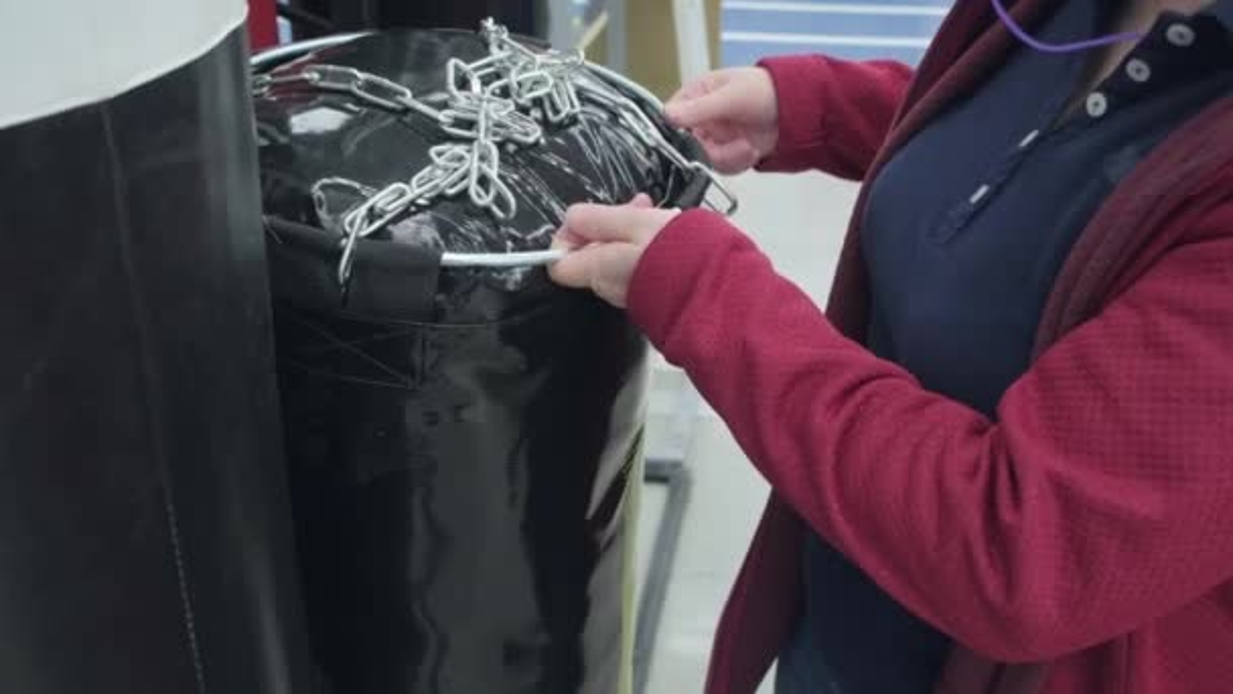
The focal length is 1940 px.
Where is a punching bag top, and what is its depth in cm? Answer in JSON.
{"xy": [449, 167], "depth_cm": 160.8}
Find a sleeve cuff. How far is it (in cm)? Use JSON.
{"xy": [676, 268], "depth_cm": 152.6}
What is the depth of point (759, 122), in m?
1.952
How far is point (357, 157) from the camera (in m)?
1.617
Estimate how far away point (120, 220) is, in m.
1.248
